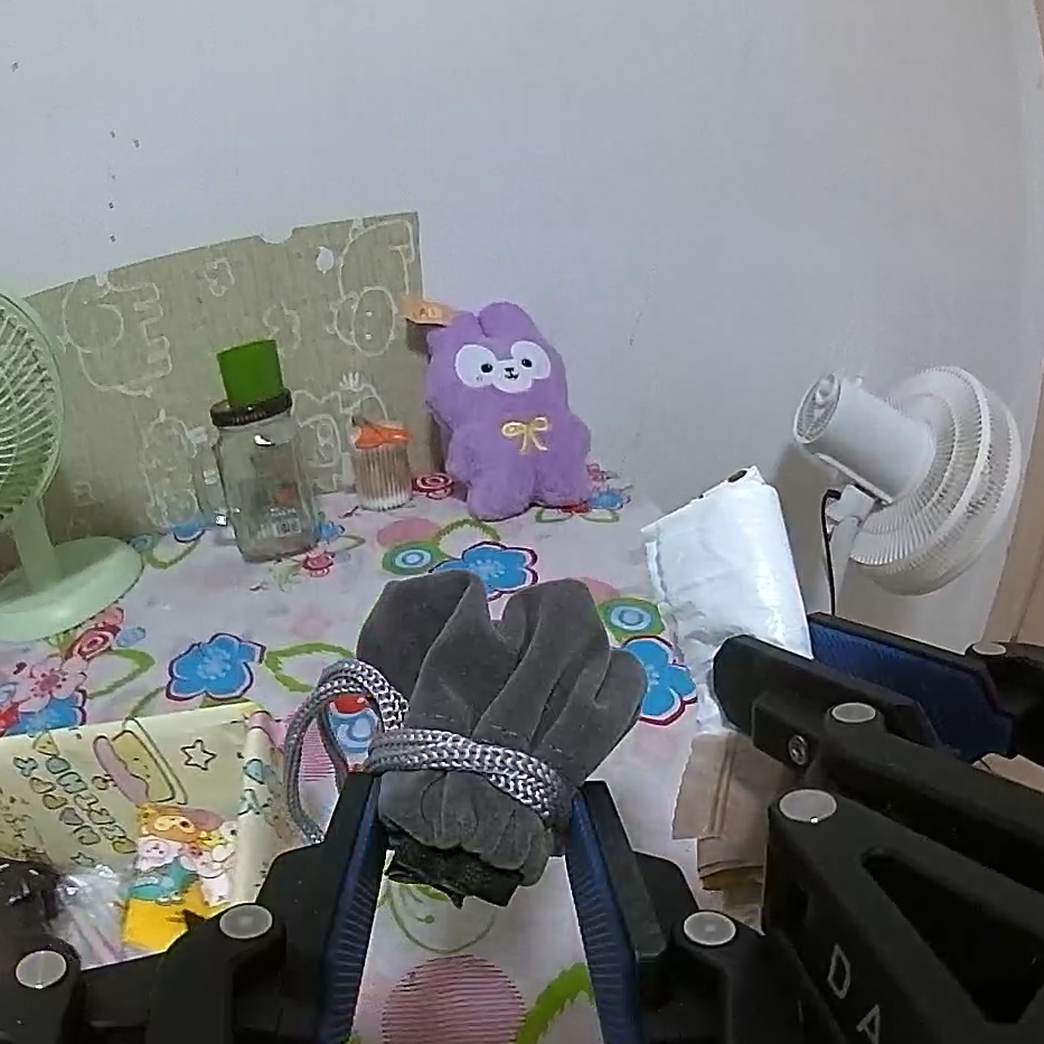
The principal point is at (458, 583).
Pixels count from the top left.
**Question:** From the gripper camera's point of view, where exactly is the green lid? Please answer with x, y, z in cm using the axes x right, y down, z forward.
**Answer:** (-17.8, -19.8, 51.8)

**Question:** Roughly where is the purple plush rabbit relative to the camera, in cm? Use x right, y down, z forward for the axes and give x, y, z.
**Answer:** (4.0, -16.7, 59.6)

